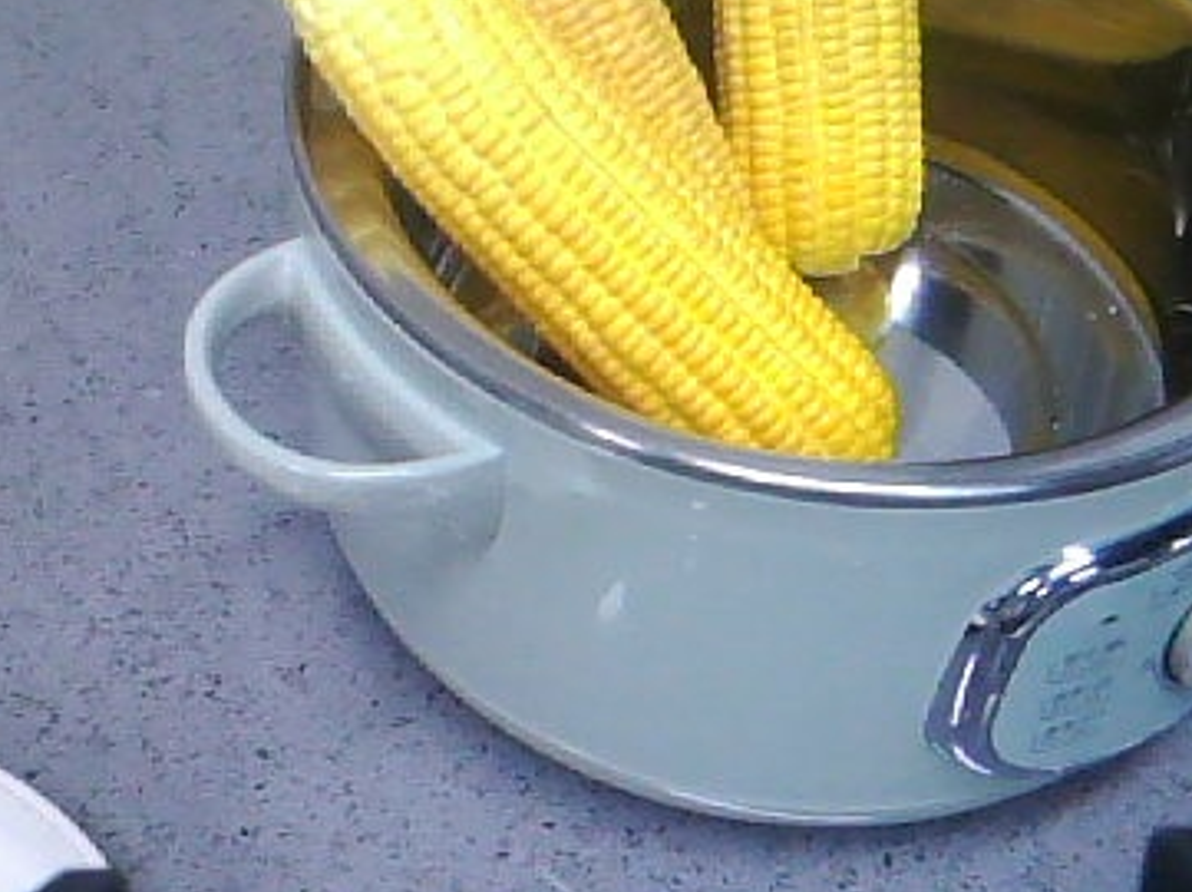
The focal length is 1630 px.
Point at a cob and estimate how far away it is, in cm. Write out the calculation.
Position in the image: (665, 302)
Endpoints: (467, 247), (618, 103)
Size in pixels = sqrt((618 - 467)^2 + (247 - 103)^2) = 209 px
Physical size: about 4.3 cm
Distance from the camera = focal length * physical size / size in pixels = 1630 * 4.3 / 209 = 33.5 cm
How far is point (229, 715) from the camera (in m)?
0.41
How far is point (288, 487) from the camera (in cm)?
29.9
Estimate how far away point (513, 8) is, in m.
0.34
